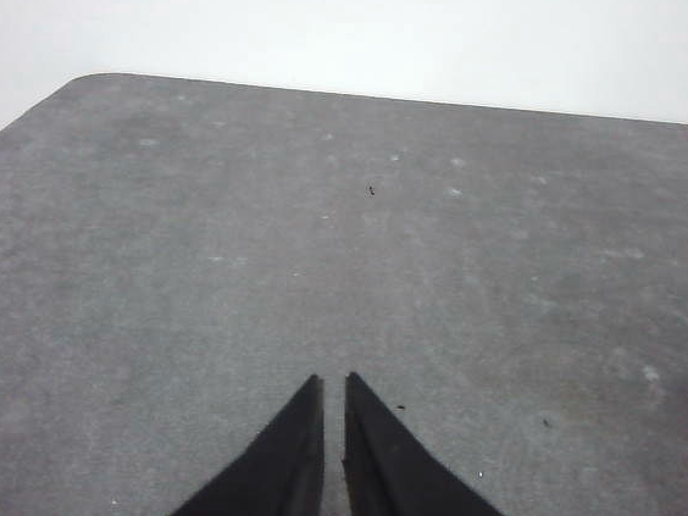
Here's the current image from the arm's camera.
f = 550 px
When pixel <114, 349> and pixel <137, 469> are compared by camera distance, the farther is pixel <114, 349>.
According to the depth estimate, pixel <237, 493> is 0.08 metres from the camera.
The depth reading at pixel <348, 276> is 0.37 metres.
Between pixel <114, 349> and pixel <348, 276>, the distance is 0.15 metres.
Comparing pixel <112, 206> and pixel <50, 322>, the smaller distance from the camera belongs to pixel <50, 322>.
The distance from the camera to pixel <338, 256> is 0.39 metres.
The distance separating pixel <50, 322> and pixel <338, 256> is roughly 0.18 metres.
